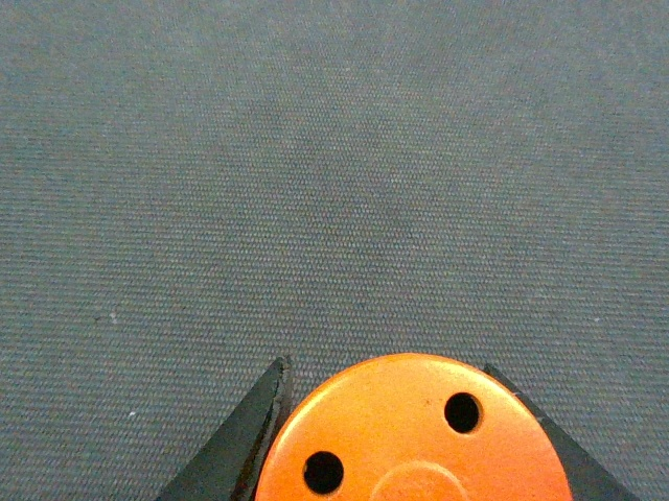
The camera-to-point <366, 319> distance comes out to 15 centimeters.
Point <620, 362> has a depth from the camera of 15 centimeters.
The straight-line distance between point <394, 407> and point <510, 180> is 14 centimeters.
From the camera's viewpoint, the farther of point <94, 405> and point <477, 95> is point <477, 95>.
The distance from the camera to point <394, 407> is 7 centimeters.
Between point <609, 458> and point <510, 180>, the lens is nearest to point <609, 458>.
